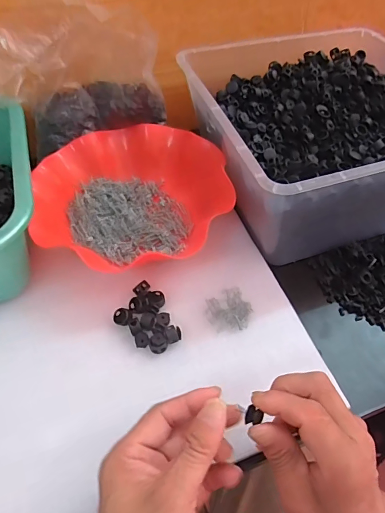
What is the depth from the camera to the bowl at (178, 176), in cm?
45.3
